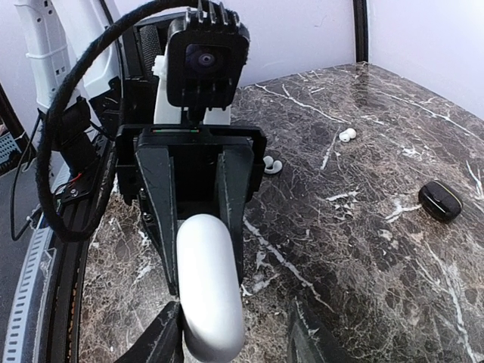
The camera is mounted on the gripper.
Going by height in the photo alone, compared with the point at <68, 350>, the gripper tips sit higher.
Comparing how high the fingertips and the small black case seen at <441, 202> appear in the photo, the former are lower.
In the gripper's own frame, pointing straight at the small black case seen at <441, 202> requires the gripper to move down.
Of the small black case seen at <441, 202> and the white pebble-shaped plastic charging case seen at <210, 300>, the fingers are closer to the white pebble-shaped plastic charging case.
